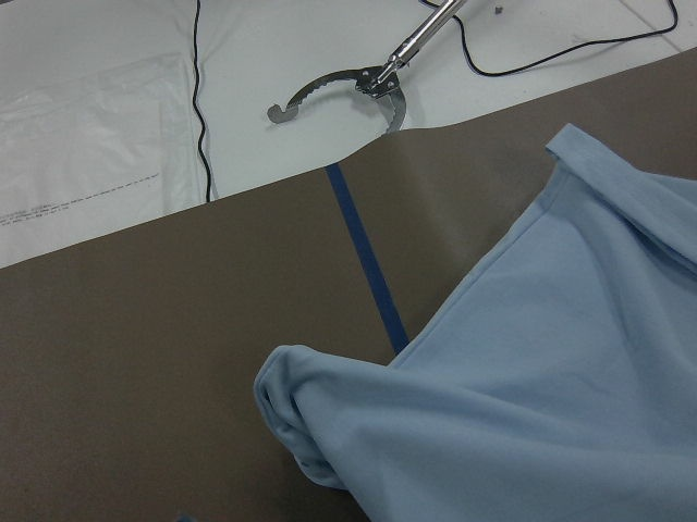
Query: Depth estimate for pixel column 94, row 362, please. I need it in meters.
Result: 0.315 m.
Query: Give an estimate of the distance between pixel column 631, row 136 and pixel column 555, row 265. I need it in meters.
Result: 0.126 m.
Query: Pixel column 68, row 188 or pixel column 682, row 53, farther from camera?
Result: Pixel column 68, row 188.
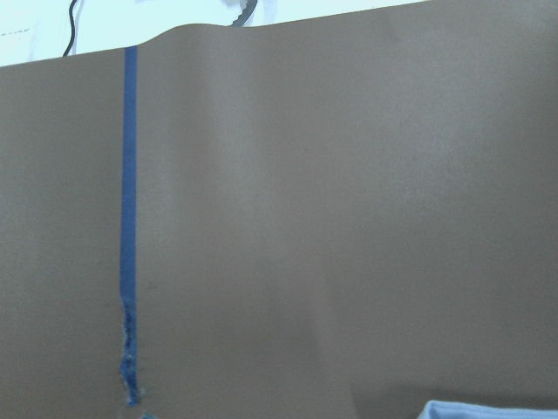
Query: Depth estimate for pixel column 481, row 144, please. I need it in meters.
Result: 0.266 m.
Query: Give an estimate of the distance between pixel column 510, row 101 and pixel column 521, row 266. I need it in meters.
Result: 0.117 m.
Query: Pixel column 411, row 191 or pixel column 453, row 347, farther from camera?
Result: Pixel column 411, row 191.
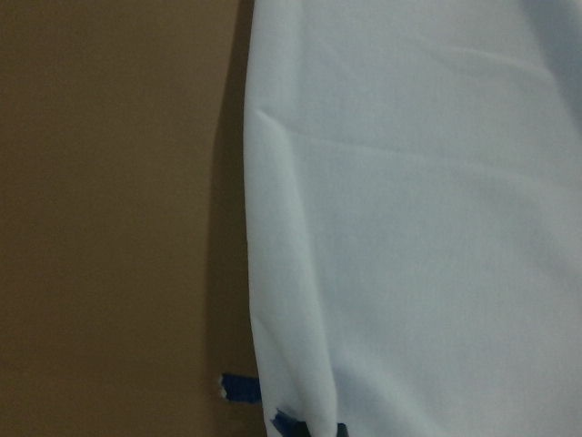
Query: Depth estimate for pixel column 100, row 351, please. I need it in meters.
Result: 0.158 m.
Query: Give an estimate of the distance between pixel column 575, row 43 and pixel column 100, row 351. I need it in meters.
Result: 0.278 m.
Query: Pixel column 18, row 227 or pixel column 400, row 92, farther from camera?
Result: Pixel column 400, row 92.
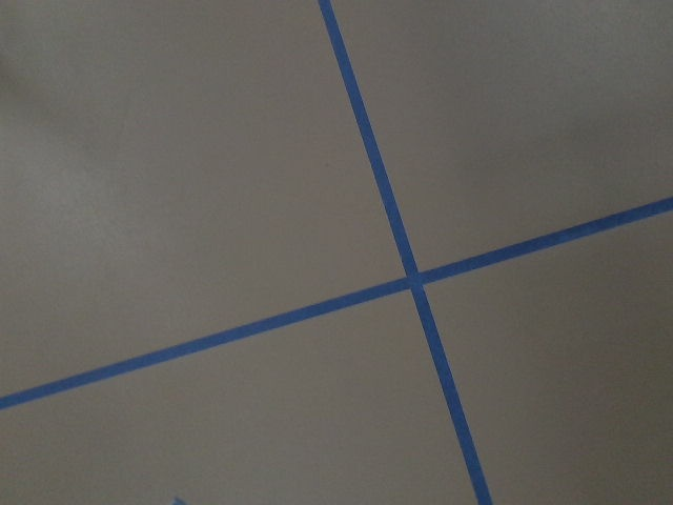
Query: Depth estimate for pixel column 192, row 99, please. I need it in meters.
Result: 0.426 m.
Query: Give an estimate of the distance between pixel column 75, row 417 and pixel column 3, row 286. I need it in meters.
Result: 0.130 m.
